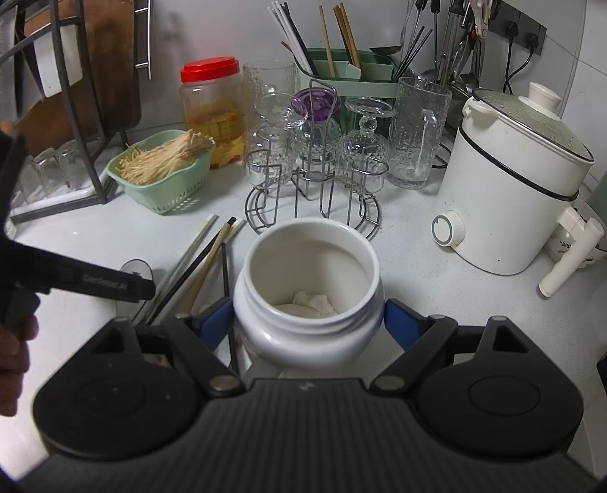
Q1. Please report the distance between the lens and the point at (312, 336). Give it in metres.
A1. 0.109 metres

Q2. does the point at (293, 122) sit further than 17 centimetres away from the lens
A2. yes

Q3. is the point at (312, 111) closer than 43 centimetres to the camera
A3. yes

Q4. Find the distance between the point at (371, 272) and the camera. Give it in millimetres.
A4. 127 millimetres

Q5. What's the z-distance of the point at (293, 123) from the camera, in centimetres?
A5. 28.9 centimetres

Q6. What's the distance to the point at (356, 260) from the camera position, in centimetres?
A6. 14.4 centimetres

